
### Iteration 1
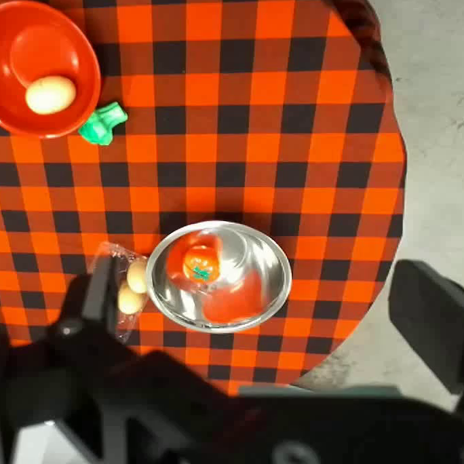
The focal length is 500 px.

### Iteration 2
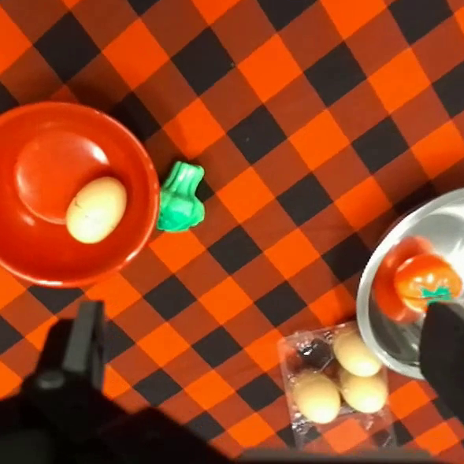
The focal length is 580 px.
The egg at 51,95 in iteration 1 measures 63 mm across.
